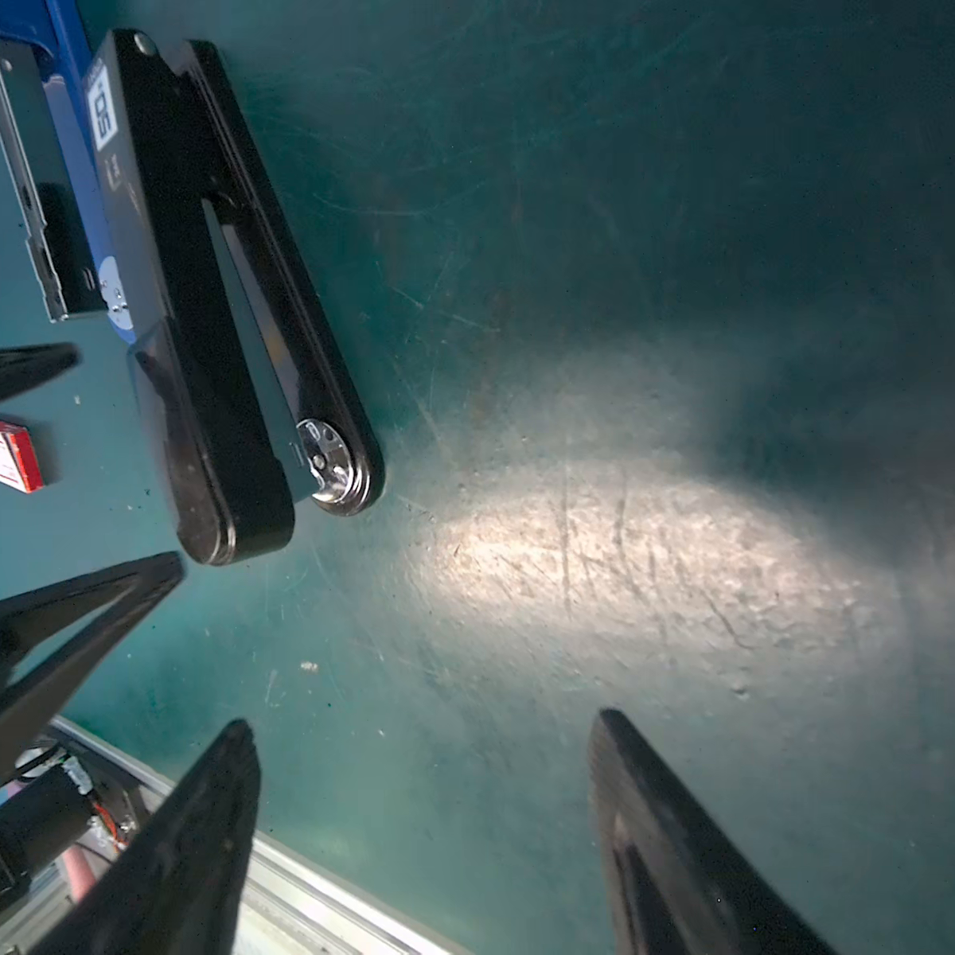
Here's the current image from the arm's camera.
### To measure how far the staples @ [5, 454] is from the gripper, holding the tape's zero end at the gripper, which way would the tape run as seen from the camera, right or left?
Left.

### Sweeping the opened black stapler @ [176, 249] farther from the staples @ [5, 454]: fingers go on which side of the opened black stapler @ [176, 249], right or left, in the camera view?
Left.

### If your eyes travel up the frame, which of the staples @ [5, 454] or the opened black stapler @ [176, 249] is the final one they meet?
The opened black stapler.

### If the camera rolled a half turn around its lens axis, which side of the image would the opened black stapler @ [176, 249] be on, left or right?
Right.

